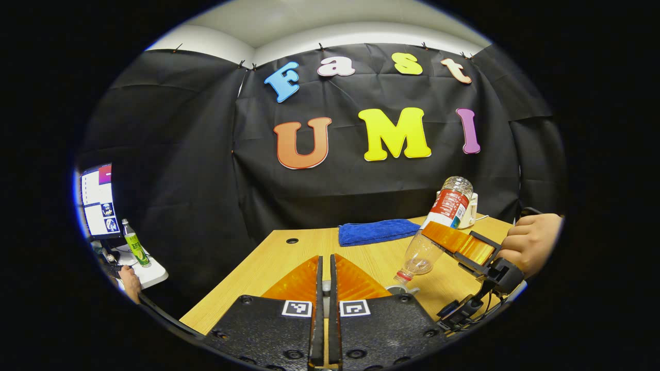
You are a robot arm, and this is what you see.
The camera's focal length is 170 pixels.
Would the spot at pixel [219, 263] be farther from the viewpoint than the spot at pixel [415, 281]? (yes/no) Yes.
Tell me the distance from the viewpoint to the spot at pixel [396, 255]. Approximately 17.2 inches.
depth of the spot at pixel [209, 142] Approximately 25.4 inches.
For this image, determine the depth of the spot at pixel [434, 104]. Approximately 25.3 inches.
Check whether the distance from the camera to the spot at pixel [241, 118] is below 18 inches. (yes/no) No.
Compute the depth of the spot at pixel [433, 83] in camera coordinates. Approximately 24.8 inches.
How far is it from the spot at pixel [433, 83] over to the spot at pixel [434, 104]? Approximately 7.7 inches.
